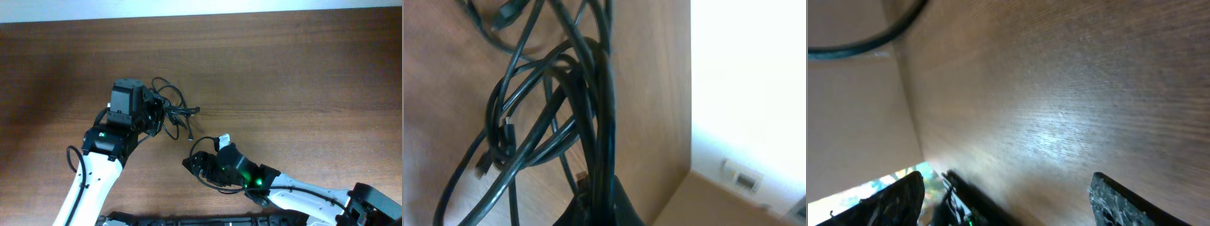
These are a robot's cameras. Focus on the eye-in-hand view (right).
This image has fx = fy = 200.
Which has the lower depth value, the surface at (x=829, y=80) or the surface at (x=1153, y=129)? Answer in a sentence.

The surface at (x=829, y=80) and the surface at (x=1153, y=129) differ in depth, and the closer of them is the surface at (x=1153, y=129).

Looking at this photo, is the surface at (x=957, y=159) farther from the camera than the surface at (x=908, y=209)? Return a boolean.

True

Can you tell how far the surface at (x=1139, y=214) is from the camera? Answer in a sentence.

The range from the camera to the surface at (x=1139, y=214) is 6.5 cm.

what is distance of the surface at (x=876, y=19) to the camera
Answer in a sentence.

The range from the camera to the surface at (x=876, y=19) is 66.8 cm.

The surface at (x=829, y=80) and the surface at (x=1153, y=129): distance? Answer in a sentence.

Between the surface at (x=829, y=80) and the surface at (x=1153, y=129), the distance is 79.8 cm.

